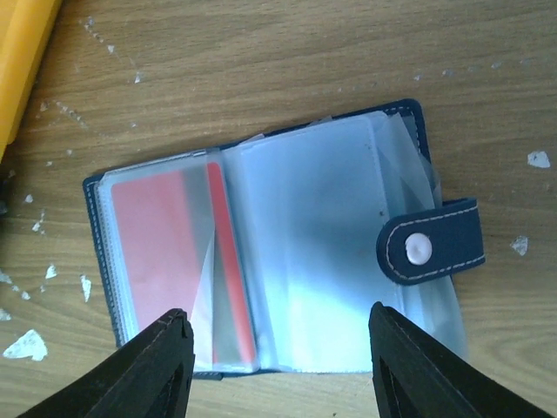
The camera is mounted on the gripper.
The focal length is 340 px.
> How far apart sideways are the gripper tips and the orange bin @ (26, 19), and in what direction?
Approximately 10.6 cm to the left.
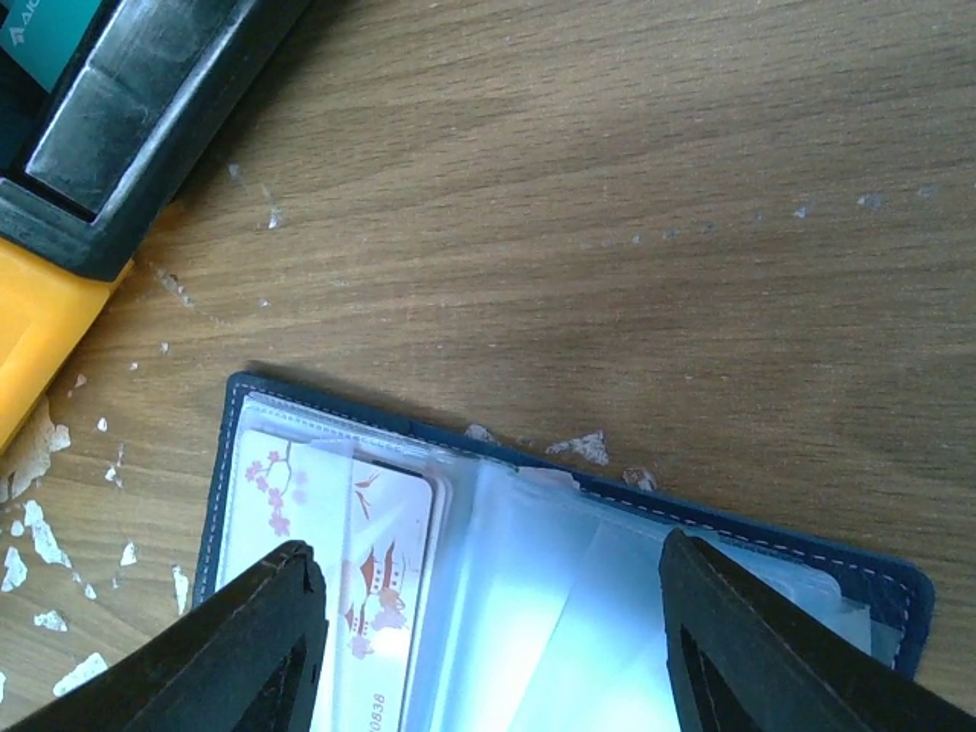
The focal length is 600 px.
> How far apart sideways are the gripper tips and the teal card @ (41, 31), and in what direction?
Approximately 12.0 cm to the left.
